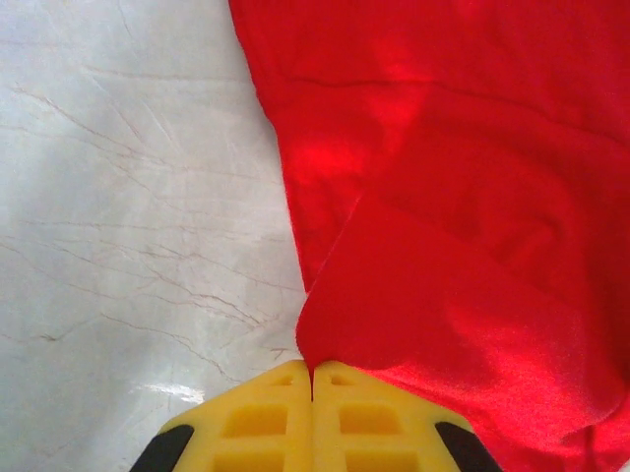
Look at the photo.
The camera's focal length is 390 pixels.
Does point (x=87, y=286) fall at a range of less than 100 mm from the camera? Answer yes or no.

no

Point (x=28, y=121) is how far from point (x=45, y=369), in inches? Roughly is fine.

Just about 4 in.

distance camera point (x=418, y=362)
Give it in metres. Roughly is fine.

0.14 m, roughly.

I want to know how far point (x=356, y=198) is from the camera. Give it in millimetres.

It's roughly 147 mm from the lens.

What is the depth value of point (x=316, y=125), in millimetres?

The depth is 145 mm.

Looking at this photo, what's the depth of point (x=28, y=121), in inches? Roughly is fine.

Depth: 6 in.

